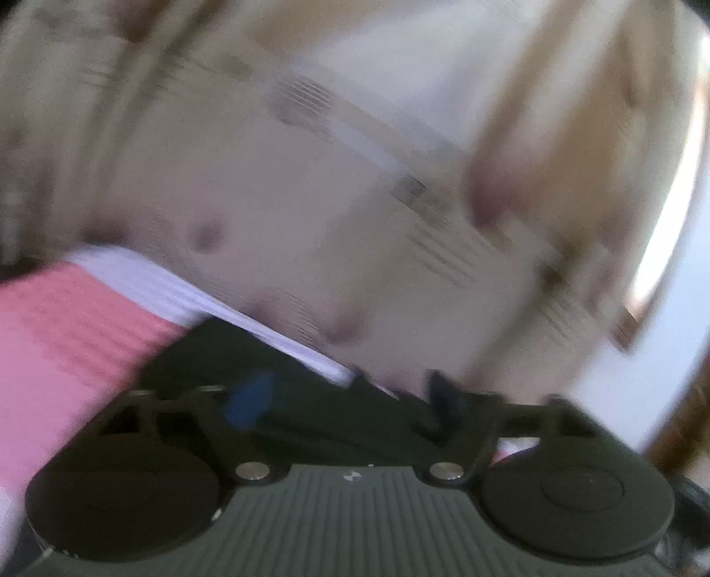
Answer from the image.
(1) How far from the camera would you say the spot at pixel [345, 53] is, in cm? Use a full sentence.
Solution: The spot at pixel [345, 53] appears at a camera distance of 36.2 centimetres.
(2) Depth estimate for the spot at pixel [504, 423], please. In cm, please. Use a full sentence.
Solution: The camera depth at the spot at pixel [504, 423] is 7.7 centimetres.
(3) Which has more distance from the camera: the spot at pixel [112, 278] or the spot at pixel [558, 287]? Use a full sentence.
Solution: Given the spot at pixel [558, 287] and the spot at pixel [112, 278], the farther one from the lens is the spot at pixel [558, 287].
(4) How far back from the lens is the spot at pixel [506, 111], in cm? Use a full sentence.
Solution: By my estimate, the spot at pixel [506, 111] is 35.3 centimetres from the camera.
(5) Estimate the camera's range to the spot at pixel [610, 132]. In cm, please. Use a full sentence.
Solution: By my estimate, the spot at pixel [610, 132] is 36.8 centimetres from the camera.
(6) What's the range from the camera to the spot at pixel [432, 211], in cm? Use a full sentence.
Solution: The picture puts the spot at pixel [432, 211] at a depth of 42.3 centimetres.
